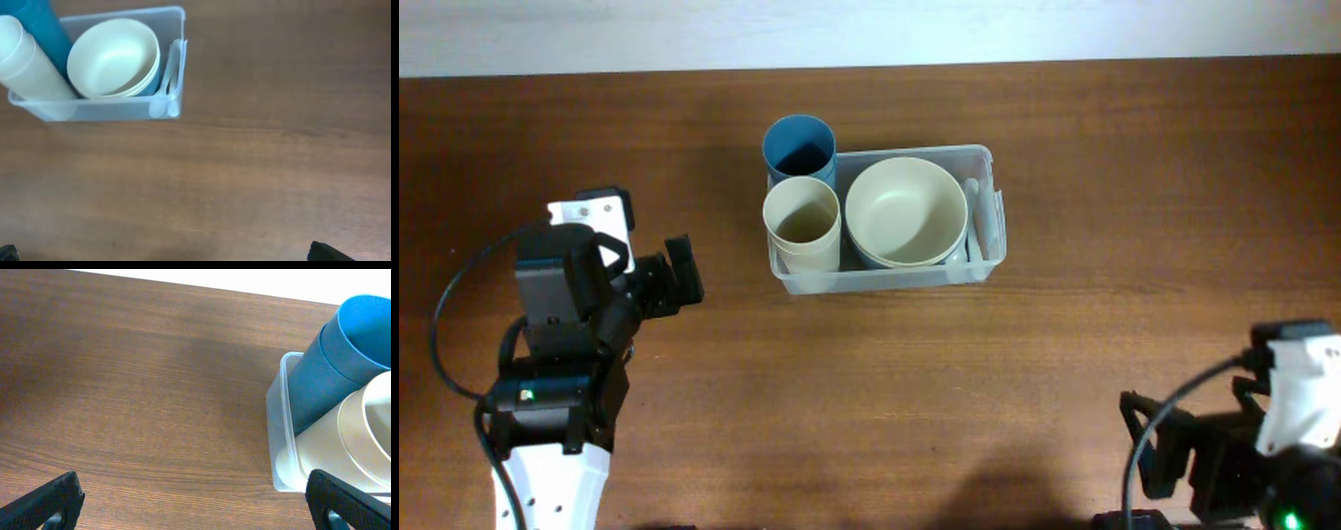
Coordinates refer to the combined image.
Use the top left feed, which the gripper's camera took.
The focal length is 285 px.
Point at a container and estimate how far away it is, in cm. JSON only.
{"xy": [98, 110], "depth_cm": 51.5}
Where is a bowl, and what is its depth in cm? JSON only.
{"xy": [112, 57], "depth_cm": 56.9}
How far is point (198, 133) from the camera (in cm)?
52.2
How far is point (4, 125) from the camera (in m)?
0.616
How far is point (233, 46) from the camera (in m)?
0.572
